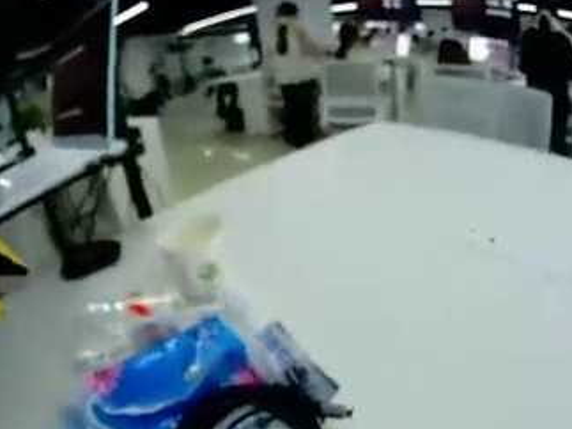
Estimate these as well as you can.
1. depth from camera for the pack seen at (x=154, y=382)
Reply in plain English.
The camera is 0.254 metres from the pack seen at (x=154, y=382).
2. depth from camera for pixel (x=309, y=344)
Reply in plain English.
The camera is 0.316 metres from pixel (x=309, y=344).
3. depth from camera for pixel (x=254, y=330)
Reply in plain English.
The camera is 0.340 metres from pixel (x=254, y=330).
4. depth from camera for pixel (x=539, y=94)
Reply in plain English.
The camera is 0.851 metres from pixel (x=539, y=94).
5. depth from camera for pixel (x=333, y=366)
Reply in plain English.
The camera is 0.289 metres from pixel (x=333, y=366).
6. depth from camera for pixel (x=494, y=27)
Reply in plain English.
The camera is 2.573 metres from pixel (x=494, y=27).
